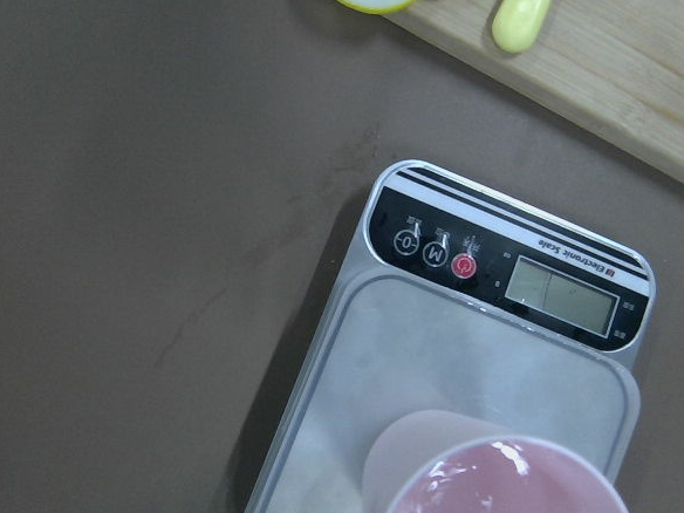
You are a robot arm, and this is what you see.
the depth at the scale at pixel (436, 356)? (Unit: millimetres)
~231 millimetres
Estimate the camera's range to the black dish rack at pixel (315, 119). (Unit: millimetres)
I can't find the black dish rack in this picture.
